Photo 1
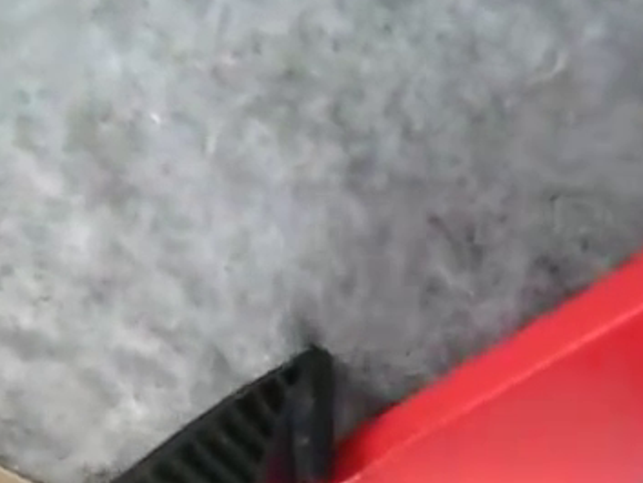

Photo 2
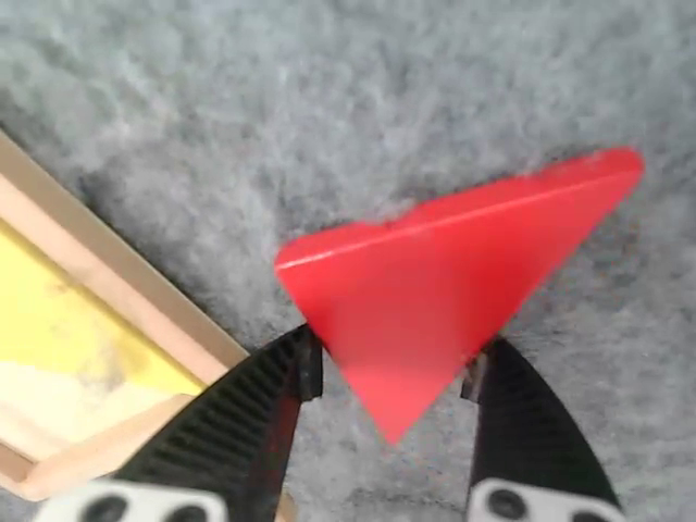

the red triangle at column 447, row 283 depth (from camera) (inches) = 3.9
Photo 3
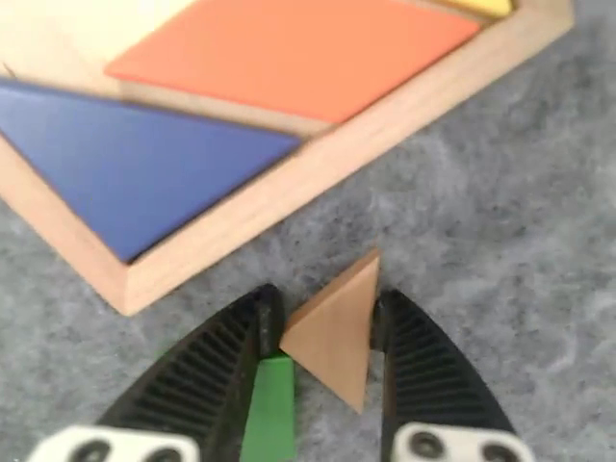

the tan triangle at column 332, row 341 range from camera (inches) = 4.8
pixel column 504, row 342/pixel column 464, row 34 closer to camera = pixel column 464, row 34
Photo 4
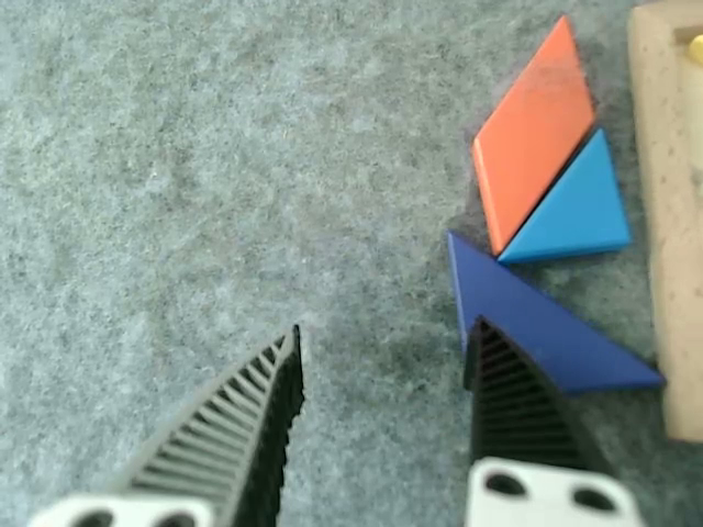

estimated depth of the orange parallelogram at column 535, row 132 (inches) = 5.7
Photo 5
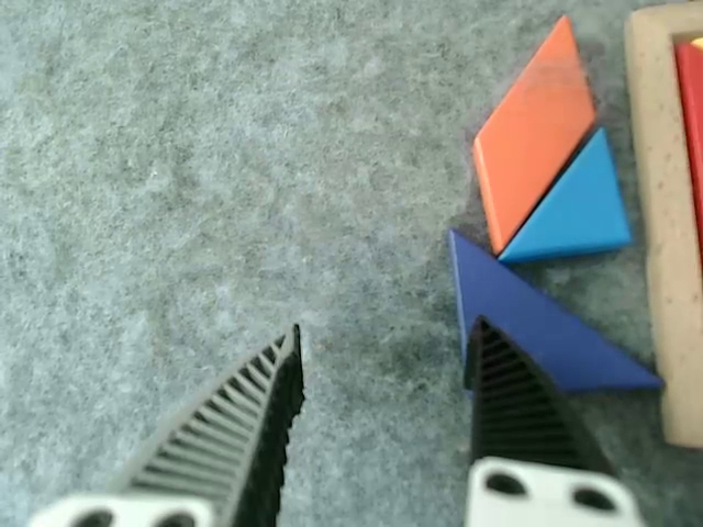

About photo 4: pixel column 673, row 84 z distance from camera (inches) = 5.4
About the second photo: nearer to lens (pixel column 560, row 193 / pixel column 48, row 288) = pixel column 560, row 193
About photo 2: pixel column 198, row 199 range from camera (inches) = 4.1
